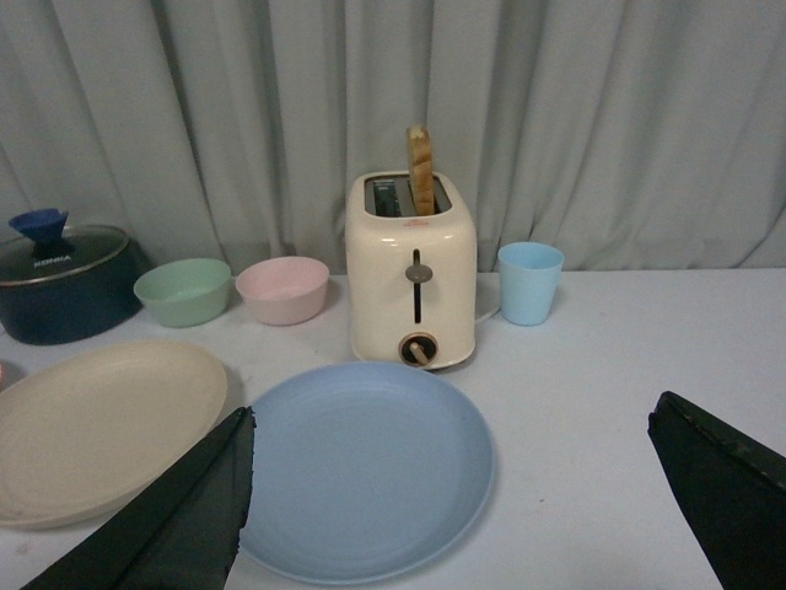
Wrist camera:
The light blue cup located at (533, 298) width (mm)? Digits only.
66
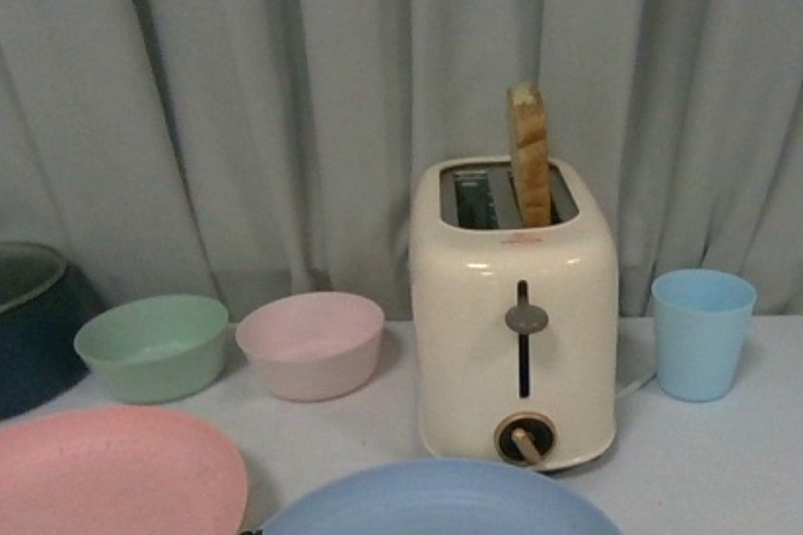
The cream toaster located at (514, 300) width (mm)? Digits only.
126
